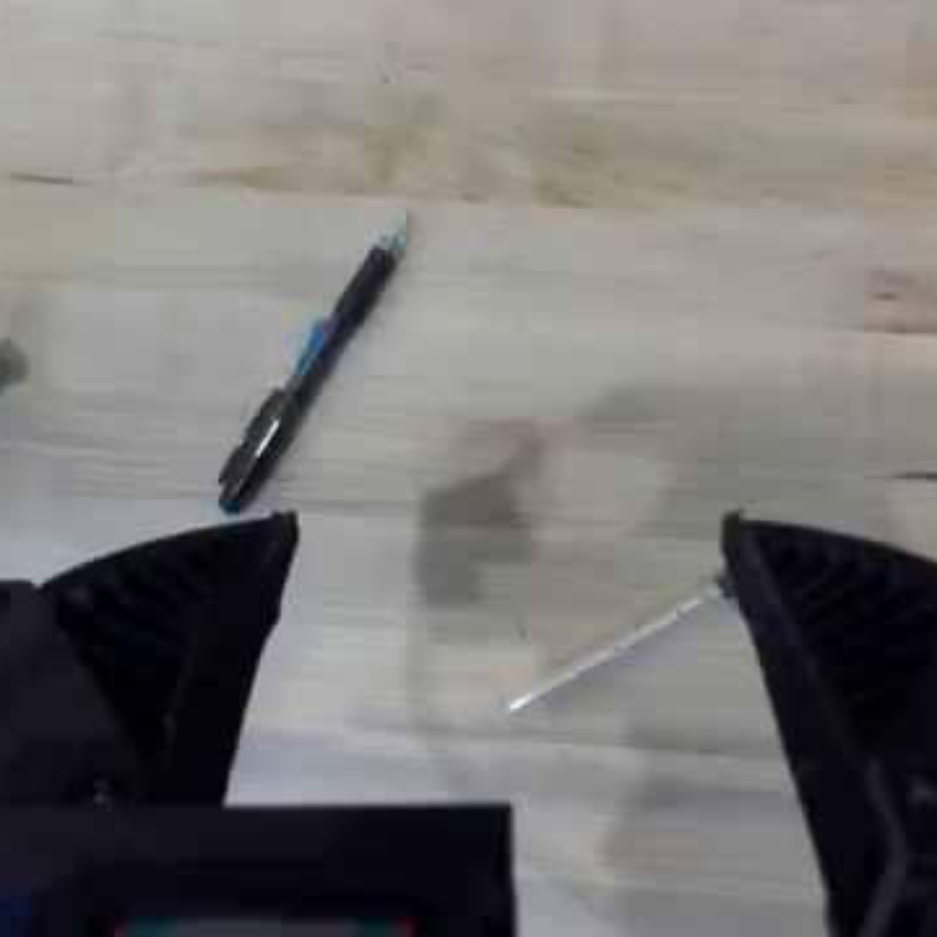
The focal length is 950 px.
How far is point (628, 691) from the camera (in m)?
0.396
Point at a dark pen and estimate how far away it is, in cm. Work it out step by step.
Position in the image: (285, 407)
Edge pixels: (222, 509), (398, 223)
Apparent size = √((398 - 222)² + (509 - 223)²) = 336 px
Actual size ≈ 14.1 cm
Depth = focal length · actual size / apparent size = 950 · 14.1 / 336 = 39.9 cm
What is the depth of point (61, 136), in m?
0.412
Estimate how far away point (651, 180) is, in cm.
40.0
